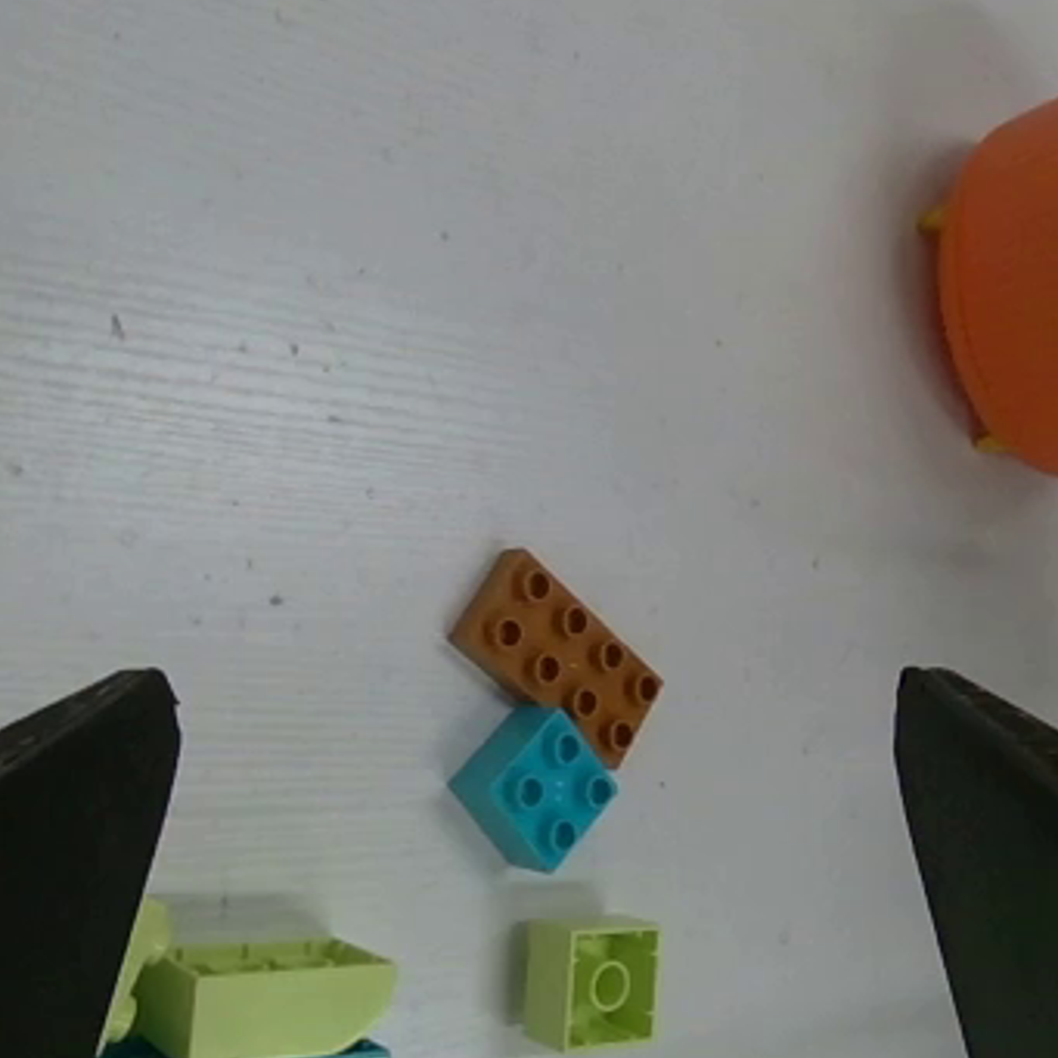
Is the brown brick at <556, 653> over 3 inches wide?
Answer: nope
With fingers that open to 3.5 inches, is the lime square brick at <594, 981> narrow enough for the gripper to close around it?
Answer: yep
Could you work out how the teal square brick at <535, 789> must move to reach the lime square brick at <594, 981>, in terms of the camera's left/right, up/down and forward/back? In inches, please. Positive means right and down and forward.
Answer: (0.6, 2.1, 0.2)
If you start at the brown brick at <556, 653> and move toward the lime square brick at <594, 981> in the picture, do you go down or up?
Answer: down
